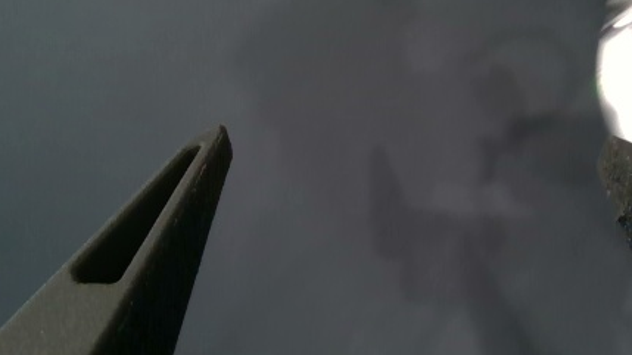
[INFO] estimated 3D distance, the spot at pixel <43, 226> to the spot at pixel <336, 274> (centimeters): 22.1
[INFO] more distant of the spot at pixel <43, 226> / the spot at pixel <364, 22>: spot at pixel <43, 226>
[INFO] depth of the spot at pixel <199, 117> (centimeters): 30.2
[INFO] the spot at pixel <425, 100> z-depth (centimeters): 24.7
